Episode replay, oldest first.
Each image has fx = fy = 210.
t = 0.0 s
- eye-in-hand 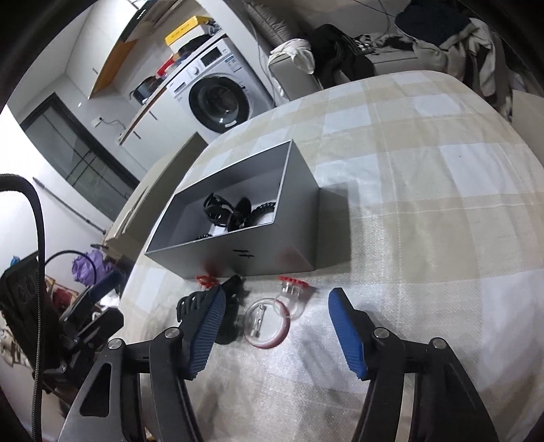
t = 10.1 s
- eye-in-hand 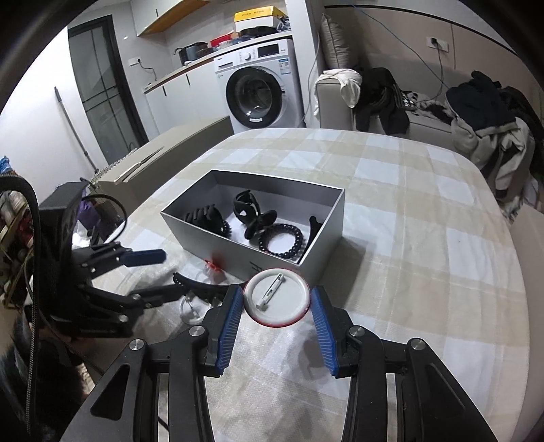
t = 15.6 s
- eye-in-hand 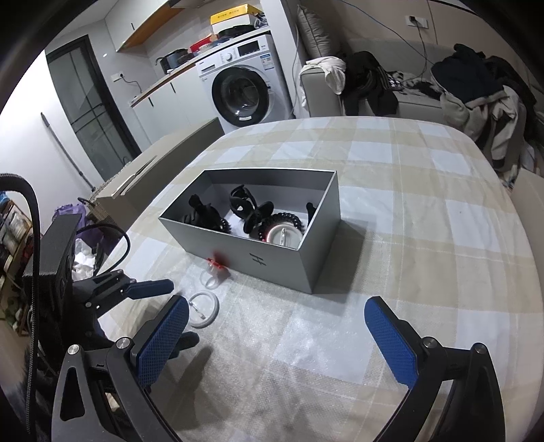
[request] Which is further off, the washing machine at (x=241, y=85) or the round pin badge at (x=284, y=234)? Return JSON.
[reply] {"result": "washing machine"}
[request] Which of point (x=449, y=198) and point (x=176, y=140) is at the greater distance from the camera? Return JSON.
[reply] {"result": "point (x=176, y=140)"}
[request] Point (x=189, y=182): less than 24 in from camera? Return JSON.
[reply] {"result": true}
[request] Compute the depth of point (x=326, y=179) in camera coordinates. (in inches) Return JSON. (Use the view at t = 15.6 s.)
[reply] {"result_in": 7.9}
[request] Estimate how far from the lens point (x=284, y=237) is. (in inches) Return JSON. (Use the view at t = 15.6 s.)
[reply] {"result_in": 8.3}
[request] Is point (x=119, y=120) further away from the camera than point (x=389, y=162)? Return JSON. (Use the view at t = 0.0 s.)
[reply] {"result": true}
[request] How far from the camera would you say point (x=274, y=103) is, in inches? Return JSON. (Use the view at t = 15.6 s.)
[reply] {"result_in": 46.6}
